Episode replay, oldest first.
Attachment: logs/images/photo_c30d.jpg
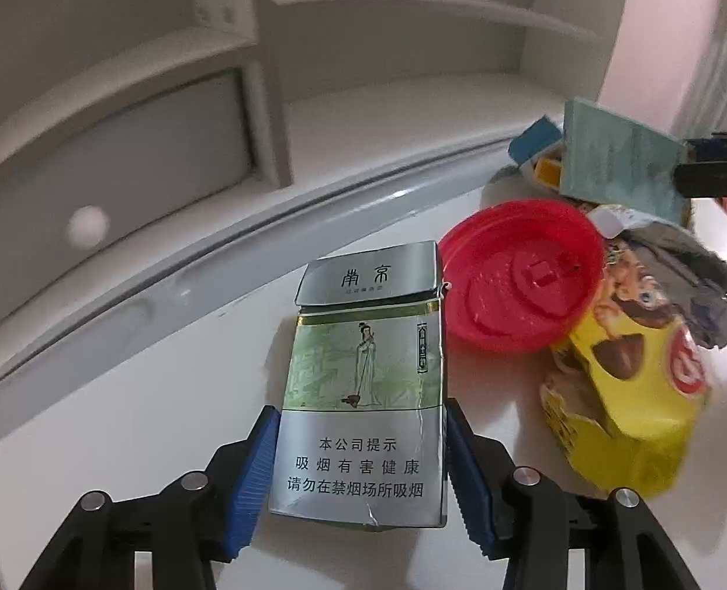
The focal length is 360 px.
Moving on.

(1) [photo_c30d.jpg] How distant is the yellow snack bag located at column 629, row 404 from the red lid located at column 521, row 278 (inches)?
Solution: Approx. 2.8 in
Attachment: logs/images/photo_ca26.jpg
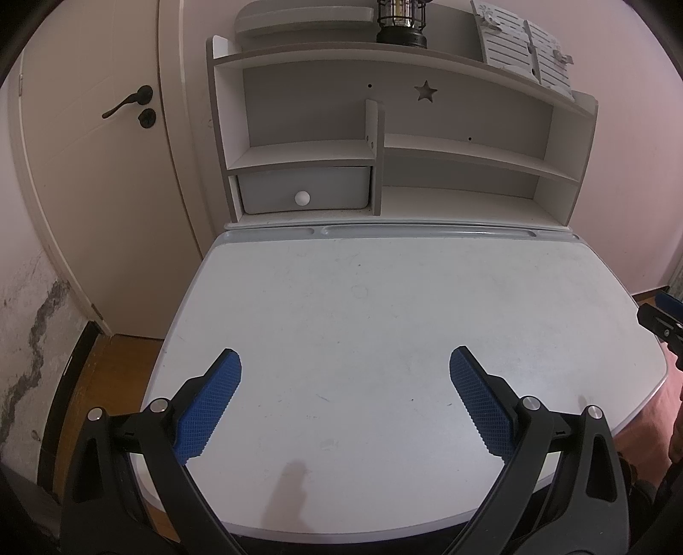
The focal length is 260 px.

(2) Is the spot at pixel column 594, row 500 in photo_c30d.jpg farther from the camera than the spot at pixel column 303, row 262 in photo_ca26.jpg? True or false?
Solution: False
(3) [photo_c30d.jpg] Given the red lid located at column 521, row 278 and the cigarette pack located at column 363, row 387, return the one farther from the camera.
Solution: The red lid
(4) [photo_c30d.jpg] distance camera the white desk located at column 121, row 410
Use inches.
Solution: Approx. 5.3 in
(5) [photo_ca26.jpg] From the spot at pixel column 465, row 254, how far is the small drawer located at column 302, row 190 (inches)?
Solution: Approx. 11.2 in
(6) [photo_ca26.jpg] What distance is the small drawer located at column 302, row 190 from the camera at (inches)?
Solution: Approx. 16.9 in
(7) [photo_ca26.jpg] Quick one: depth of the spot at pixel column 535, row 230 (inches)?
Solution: Approx. 17.2 in
